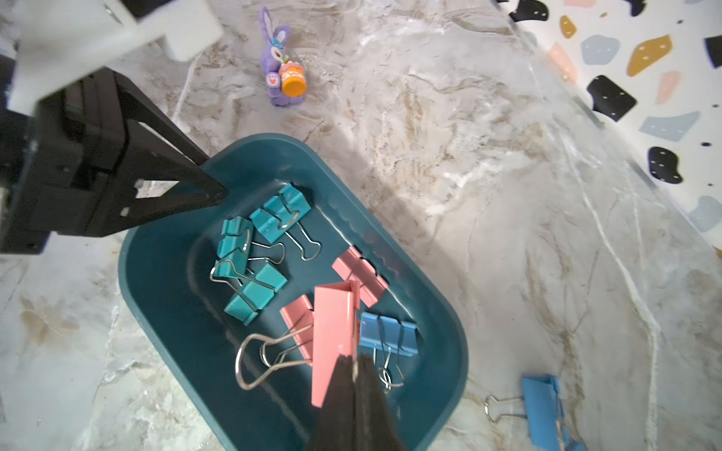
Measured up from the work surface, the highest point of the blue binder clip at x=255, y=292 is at 0.9 in.
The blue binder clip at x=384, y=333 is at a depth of 9.0 in.
